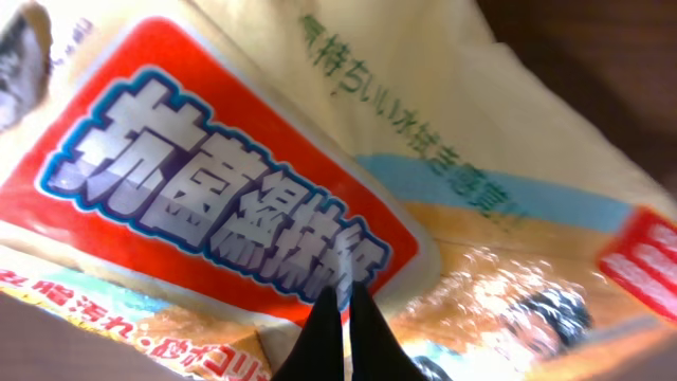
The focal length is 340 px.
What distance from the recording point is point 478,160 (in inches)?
3.93

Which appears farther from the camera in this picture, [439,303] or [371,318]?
[439,303]

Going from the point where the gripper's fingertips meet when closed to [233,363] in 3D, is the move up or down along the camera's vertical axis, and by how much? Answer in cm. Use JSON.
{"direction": "down", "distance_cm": 1.9}

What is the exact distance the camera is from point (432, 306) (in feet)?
0.371

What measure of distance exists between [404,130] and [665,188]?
3.74 inches

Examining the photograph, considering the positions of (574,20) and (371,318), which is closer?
(371,318)

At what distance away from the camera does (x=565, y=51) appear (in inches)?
3.87

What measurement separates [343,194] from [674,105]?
0.106 meters

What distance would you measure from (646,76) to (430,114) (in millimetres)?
68

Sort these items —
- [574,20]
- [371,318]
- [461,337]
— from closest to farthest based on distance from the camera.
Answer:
1. [371,318]
2. [574,20]
3. [461,337]

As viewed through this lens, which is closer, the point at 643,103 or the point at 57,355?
the point at 643,103

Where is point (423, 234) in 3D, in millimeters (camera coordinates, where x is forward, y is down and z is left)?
(106, 14, -27)

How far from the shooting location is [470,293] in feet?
0.367

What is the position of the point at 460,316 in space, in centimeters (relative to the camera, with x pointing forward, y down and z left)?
(11.4, 4.3, -4.2)

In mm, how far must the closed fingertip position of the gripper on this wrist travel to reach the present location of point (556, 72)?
95

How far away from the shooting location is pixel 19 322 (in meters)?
0.124

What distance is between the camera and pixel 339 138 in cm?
9.5

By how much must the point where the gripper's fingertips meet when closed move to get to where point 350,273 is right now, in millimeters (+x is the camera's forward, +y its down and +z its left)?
(9, -9, -5)

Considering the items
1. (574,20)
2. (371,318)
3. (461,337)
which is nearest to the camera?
(371,318)

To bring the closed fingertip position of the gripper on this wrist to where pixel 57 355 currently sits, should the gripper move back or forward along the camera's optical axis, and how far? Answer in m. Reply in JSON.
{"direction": "forward", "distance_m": 0.035}

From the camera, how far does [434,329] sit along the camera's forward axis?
0.377ft

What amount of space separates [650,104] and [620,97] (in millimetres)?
10

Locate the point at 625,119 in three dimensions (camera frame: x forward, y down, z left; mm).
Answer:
(106, -22, -91)

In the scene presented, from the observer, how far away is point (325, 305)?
81mm

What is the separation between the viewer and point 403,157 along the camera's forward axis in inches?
3.87

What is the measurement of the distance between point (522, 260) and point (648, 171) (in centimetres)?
5.2
